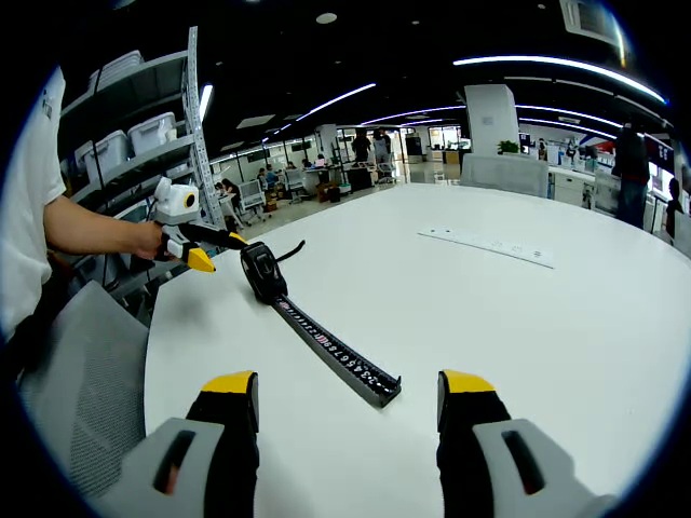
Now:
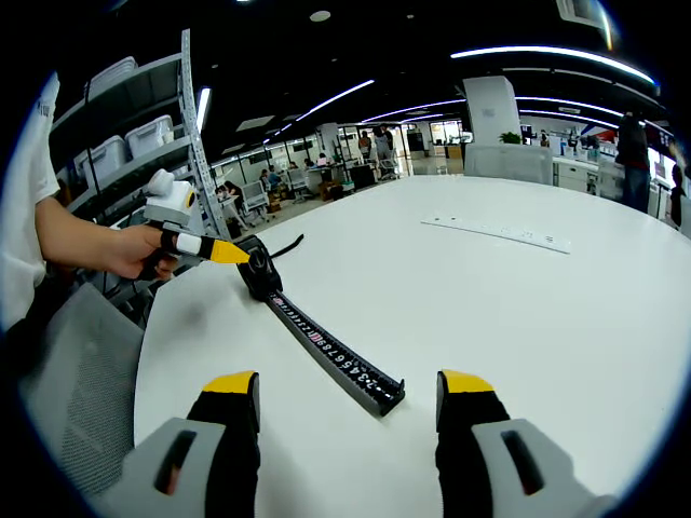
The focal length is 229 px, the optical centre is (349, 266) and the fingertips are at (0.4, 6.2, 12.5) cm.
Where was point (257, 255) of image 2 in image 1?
[265, 261]
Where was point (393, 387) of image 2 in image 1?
[391, 383]
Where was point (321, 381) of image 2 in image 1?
[326, 379]
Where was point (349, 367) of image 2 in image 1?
[353, 366]
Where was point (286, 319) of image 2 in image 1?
[293, 323]
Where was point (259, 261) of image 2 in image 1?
[267, 268]
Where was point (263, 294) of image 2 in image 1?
[270, 298]
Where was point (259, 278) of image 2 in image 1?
[266, 284]
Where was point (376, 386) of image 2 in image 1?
[376, 382]
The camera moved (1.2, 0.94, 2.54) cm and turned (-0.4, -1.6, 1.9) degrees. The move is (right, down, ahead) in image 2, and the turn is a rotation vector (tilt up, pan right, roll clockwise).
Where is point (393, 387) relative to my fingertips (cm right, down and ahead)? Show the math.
Match in image 1: (391, 383)
Lens distortion: too large to triangulate
Depth by eye ~ 14.1 cm
Right of the camera ~ 3.0 cm
Down from the camera ~ 8.5 cm
Offset = (right, down, depth) - fingertips = (3.0, 8.5, 14.1) - (0.4, 6.2, 12.5) = (2.6, 2.3, 1.6) cm
Between the fingers? no
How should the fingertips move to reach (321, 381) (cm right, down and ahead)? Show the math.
Match in image 1: (326, 379)
Lens distortion: too large to triangulate
Depth by eye ~ 17.3 cm
Right of the camera ~ -2.4 cm
Down from the camera ~ 9.7 cm
Offset = (right, down, depth) - fingertips = (-2.4, 9.7, 17.3) - (0.4, 6.2, 12.5) = (-2.8, 3.5, 4.8) cm
Between the fingers? no
